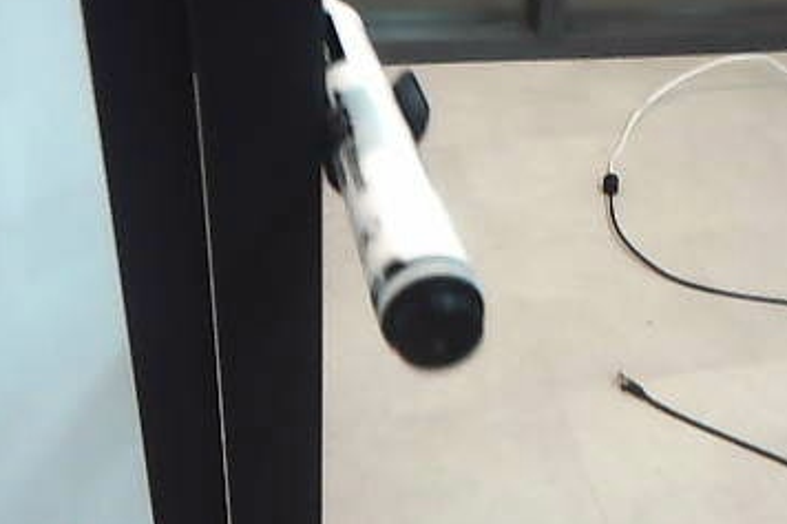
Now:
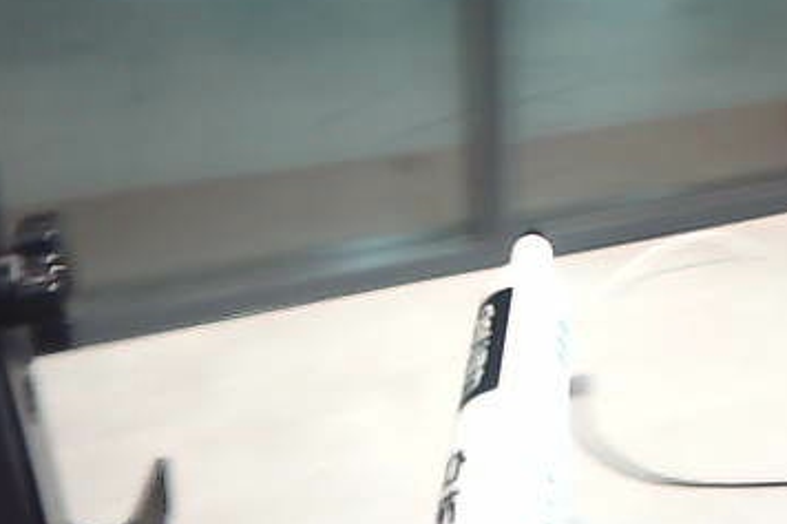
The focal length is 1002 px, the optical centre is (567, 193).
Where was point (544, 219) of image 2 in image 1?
[594, 19]
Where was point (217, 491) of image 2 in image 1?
hidden
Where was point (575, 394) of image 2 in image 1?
[607, 192]
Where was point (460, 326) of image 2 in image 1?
[501, 113]
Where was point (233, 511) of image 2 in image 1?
hidden
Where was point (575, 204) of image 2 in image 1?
[627, 8]
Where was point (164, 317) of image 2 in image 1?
hidden
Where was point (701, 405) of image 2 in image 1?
[728, 222]
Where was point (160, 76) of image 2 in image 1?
out of view
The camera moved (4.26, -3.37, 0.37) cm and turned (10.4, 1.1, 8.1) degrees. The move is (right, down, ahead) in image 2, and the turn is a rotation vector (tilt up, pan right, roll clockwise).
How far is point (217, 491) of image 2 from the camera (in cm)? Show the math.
Match in image 1: hidden, so can't triangulate
Depth ≈ 142.9 cm
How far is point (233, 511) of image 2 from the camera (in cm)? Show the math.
Match in image 1: hidden, so can't triangulate
Depth ≈ 139.5 cm
